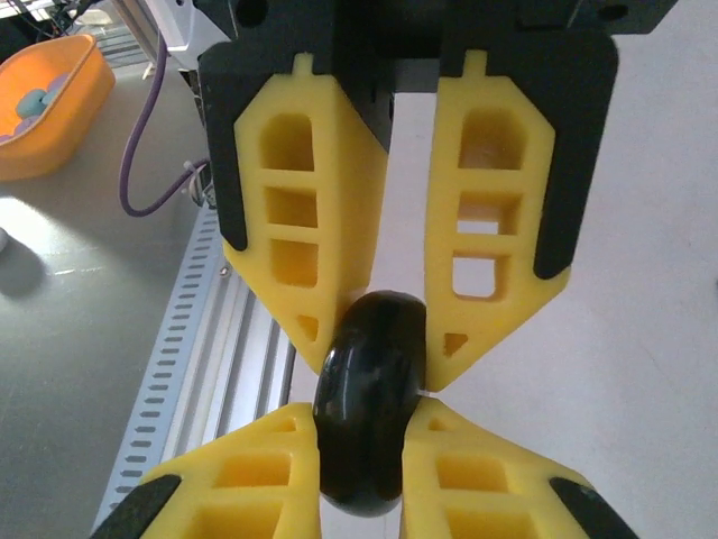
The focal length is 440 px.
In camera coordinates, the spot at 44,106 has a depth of 24.8 inches.
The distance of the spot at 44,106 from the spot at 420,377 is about 30.0 inches.
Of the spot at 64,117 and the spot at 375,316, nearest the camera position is the spot at 375,316.
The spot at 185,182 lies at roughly 19.9 inches from the camera.
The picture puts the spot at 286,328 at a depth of 3.7 inches.
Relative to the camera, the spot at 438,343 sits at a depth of 3.4 inches.
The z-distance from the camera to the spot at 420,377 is 3.3 inches.
